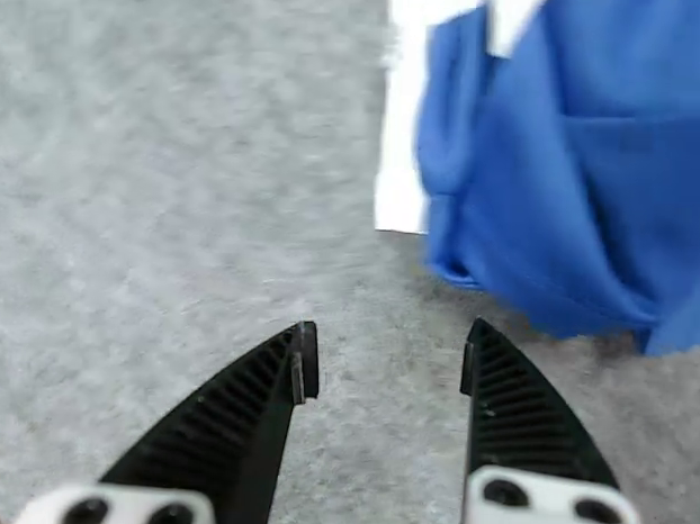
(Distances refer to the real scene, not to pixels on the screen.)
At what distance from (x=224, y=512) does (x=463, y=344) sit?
126mm

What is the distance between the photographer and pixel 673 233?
0.11 meters

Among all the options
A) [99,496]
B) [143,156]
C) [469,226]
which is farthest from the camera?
[143,156]

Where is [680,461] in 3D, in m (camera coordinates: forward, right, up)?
(0.201, 0.127, -0.077)

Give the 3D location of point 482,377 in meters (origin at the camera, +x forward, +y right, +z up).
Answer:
(0.110, 0.028, -0.024)

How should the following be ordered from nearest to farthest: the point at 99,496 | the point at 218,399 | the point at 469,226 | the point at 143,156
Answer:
the point at 99,496, the point at 218,399, the point at 469,226, the point at 143,156

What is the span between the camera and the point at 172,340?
0.18 meters

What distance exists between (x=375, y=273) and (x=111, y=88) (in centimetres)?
10.5

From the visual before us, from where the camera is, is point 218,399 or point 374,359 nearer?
point 218,399

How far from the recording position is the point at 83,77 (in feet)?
0.53

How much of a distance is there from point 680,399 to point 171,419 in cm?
18.6

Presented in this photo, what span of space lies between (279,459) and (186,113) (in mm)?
112

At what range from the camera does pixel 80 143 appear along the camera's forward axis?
0.546 ft

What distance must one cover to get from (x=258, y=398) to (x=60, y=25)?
135 millimetres

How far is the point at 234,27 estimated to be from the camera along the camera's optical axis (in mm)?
157

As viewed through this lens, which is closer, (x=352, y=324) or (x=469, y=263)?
(x=469, y=263)

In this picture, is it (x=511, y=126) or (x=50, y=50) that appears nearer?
(x=511, y=126)

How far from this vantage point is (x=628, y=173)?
0.354 ft

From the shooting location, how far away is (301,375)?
12.3 cm

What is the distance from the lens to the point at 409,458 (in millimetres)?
198

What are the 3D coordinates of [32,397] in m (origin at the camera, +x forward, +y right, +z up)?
(0.191, -0.119, -0.051)

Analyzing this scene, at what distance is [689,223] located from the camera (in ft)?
0.36
